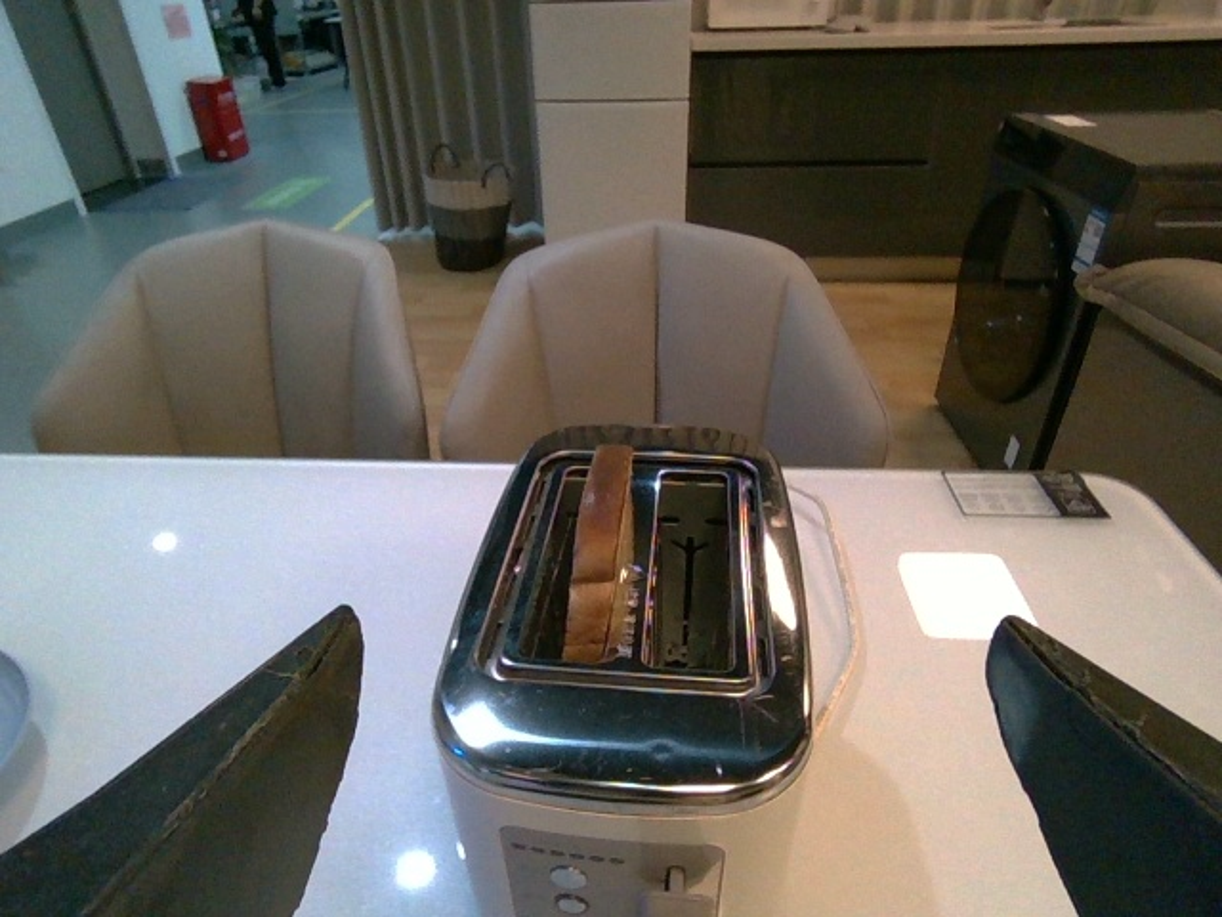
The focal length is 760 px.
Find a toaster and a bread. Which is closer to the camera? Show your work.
Toaster: pixel (625, 784), depth ≈ 26.6 cm
Bread: pixel (600, 583), depth ≈ 32.0 cm
Comparison: 26.6 < 32.0
Closer: toaster
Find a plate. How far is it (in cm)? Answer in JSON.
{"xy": [14, 688], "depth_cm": 53.3}
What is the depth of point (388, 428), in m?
0.89
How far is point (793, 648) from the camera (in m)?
0.31
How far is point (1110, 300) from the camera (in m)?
1.50
